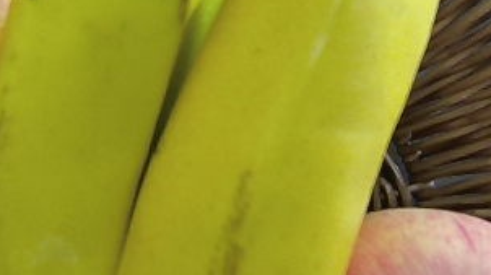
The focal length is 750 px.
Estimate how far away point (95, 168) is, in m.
0.141
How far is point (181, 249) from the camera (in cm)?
13.3
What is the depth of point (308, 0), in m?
0.135
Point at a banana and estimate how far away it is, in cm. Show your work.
Pixel: (264, 165)
Endpoints: (175, 105), (377, 167)
Size in the image = √((377 − 175)² + (167 − 105)²) = 211 px
Actual size ≈ 3.9 cm
Depth = focal length × actual size / size in the image = 750 × 3.9 / 211 = 13.9 cm
